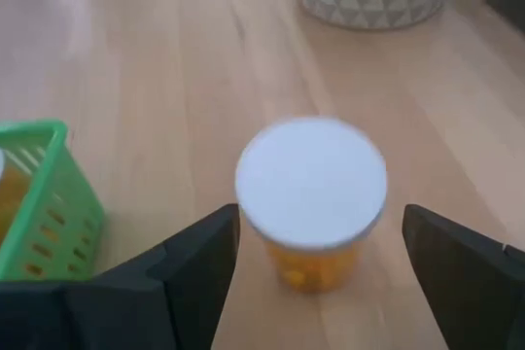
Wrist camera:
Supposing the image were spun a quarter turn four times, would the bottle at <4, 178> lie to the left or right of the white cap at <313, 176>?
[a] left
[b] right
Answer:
[a]
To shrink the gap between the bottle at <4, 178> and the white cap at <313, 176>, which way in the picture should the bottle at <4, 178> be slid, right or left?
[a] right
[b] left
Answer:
[a]
